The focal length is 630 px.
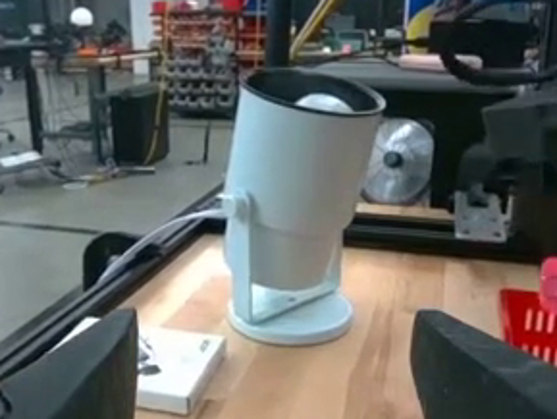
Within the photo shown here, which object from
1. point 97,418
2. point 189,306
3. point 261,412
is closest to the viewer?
point 97,418

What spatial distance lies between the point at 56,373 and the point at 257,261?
397 mm

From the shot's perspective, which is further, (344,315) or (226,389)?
(344,315)

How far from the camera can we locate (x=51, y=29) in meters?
3.853

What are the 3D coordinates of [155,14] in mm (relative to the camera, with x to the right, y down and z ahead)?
(-951, -1489, 4754)

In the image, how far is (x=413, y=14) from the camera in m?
1.382

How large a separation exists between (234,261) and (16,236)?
9.554 ft

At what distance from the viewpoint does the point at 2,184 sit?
13.060ft

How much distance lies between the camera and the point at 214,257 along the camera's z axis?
0.643 metres

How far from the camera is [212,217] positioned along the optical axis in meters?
0.717

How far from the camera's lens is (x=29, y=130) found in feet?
13.855

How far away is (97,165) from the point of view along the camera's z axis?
14.062 ft

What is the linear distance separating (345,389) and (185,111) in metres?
4.742

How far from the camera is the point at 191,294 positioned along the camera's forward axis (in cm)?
55.9

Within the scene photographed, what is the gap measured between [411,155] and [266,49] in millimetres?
332

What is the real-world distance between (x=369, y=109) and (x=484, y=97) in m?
0.582

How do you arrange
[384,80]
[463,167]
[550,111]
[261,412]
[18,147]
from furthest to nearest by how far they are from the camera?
[18,147], [384,80], [463,167], [261,412], [550,111]

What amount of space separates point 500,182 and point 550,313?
0.311 feet

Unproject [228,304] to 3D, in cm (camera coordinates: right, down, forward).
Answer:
(-4.5, 8.3, 54.3)

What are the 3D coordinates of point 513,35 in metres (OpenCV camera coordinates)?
(0.393, -0.292, 1.098)

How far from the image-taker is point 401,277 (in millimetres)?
614

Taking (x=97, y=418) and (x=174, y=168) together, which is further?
(x=174, y=168)

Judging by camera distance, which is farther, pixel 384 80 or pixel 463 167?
pixel 384 80
